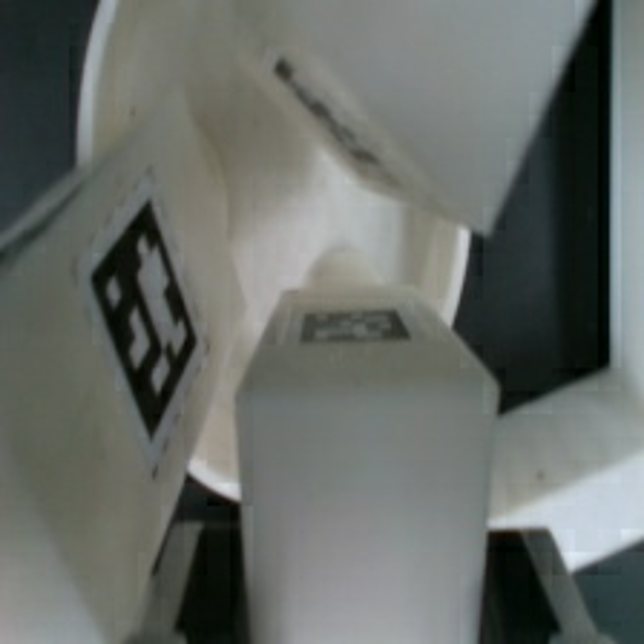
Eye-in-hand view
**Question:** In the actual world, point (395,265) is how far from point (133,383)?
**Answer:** 8.7 cm.

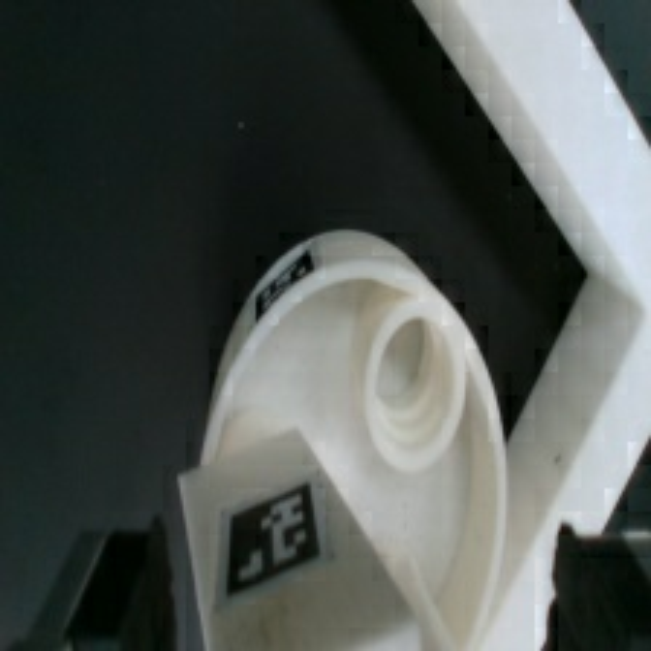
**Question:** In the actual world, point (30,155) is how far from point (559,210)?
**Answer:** 17.3 cm.

